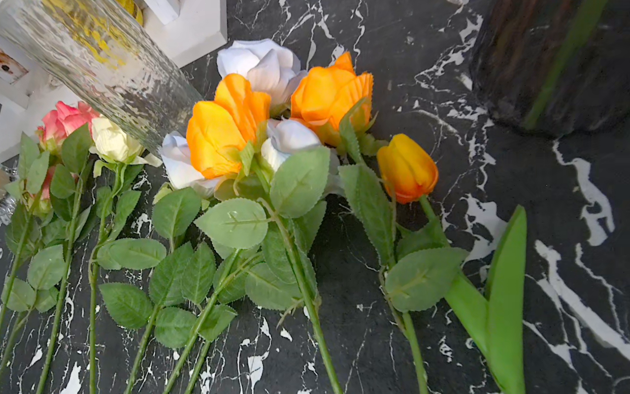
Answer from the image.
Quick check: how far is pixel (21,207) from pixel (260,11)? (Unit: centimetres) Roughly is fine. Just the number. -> 36
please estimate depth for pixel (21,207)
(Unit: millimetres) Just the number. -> 349
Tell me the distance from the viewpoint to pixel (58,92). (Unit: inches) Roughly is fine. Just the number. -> 19
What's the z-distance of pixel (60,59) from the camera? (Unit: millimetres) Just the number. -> 215
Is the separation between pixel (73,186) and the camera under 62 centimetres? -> Yes
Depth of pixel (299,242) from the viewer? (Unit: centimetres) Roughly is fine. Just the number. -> 22
